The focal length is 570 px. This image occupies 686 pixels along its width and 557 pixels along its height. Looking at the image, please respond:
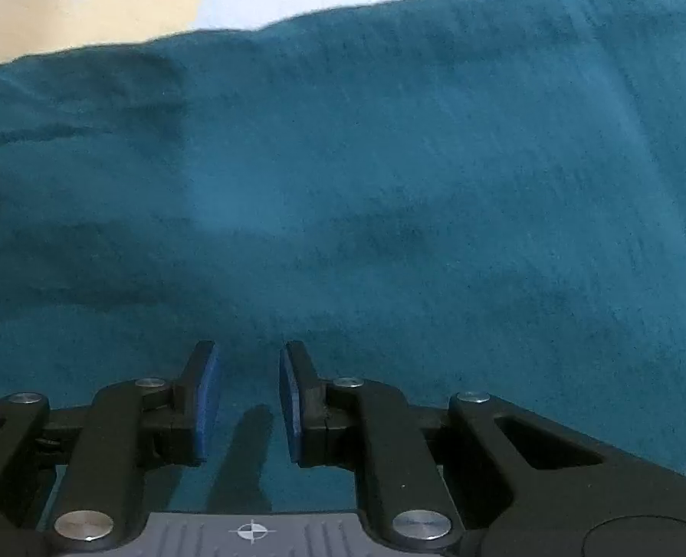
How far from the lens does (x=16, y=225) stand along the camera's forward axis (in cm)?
17.8

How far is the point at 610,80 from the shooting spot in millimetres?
216

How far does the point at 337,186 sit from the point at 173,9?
0.126 metres

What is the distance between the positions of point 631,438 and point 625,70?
0.495ft

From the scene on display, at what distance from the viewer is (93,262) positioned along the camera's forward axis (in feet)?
0.584

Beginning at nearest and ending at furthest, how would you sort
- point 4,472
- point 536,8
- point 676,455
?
point 4,472 < point 676,455 < point 536,8

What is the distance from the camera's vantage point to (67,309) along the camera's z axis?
17.5cm

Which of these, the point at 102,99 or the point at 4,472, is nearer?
the point at 4,472

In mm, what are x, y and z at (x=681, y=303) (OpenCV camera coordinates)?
(126, 12, 186)

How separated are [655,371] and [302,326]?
0.407 feet

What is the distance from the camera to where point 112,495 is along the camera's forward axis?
0.066m

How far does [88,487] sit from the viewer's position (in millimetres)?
66

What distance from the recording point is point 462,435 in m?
0.092

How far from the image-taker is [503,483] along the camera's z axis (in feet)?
0.241

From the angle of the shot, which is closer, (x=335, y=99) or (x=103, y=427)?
(x=103, y=427)

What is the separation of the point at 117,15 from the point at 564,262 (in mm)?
223

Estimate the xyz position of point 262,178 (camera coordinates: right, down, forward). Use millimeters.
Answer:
(-28, -35, 196)

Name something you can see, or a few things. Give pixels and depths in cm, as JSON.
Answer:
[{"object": "teal pants", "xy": [295, 206], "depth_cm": 19.3}]
